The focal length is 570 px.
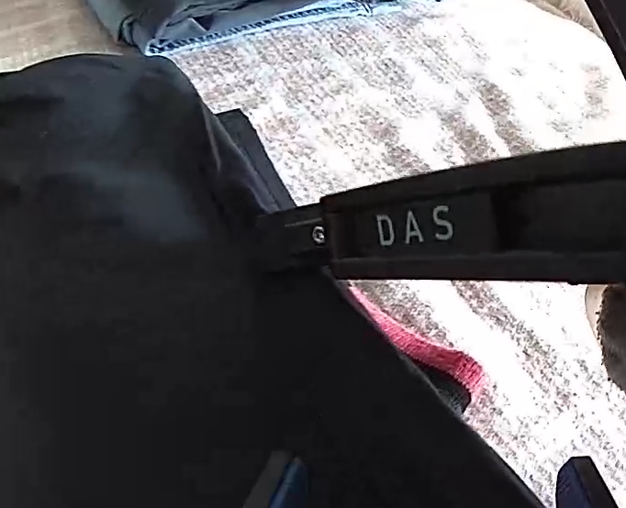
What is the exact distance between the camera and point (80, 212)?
182mm

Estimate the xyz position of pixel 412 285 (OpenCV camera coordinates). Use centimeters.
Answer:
(3.8, 1.2, 21.4)

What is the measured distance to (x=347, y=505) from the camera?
13.8cm

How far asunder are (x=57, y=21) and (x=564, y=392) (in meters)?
0.354

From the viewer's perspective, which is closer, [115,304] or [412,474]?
[412,474]

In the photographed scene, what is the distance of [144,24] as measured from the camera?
0.273 m

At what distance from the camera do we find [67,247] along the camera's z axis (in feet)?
0.576

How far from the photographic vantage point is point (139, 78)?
0.215m

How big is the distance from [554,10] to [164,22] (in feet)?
1.295

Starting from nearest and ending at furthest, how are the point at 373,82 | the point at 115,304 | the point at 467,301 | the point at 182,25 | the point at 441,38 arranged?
the point at 115,304
the point at 467,301
the point at 182,25
the point at 373,82
the point at 441,38

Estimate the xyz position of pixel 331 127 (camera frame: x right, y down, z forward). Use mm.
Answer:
(8, -63, 276)

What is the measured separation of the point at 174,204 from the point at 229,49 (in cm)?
15.9

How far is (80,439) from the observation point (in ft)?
0.467

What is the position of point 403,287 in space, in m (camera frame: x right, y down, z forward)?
(0.034, 0.013, 0.213)

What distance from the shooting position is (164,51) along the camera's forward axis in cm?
29.9

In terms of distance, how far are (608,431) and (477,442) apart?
0.085 meters

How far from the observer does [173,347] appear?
0.162 meters

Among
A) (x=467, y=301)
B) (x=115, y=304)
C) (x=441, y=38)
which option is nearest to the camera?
(x=115, y=304)

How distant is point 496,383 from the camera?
19.1 centimetres

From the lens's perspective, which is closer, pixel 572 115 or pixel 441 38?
pixel 572 115

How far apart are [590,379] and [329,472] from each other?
0.395 feet

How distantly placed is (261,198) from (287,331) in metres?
0.051

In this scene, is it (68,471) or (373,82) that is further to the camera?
(373,82)
